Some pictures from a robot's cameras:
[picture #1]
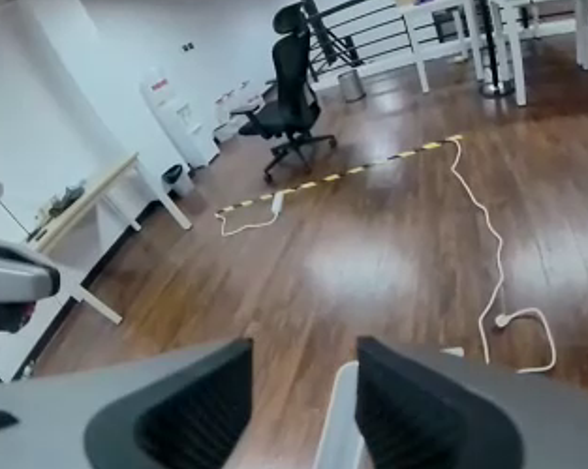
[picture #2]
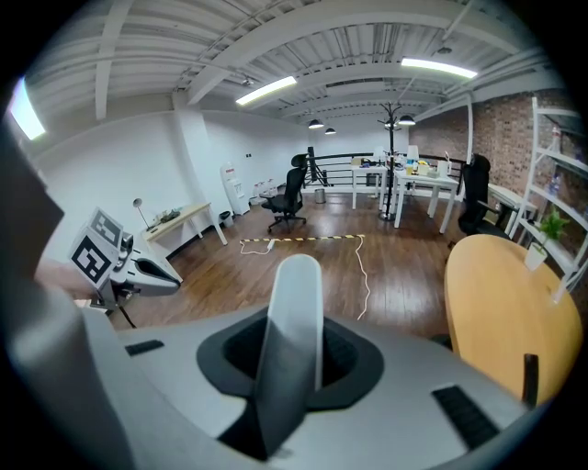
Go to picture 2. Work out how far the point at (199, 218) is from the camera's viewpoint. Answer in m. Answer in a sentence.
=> I'd estimate 2.51 m.
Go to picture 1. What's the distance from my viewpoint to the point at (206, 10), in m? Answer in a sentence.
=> I'd say 3.26 m.
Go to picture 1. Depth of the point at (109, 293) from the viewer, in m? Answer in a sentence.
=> That's 2.09 m.
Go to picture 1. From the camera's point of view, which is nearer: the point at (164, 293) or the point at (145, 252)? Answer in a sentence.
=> That would be the point at (164, 293).
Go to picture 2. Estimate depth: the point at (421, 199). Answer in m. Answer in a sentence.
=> I'd say 2.31 m.
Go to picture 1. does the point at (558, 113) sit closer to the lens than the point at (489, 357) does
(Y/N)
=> N
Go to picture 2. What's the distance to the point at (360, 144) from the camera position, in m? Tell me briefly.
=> About 4.86 m from the camera.
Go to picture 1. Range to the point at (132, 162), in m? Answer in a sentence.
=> I'd estimate 1.79 m.
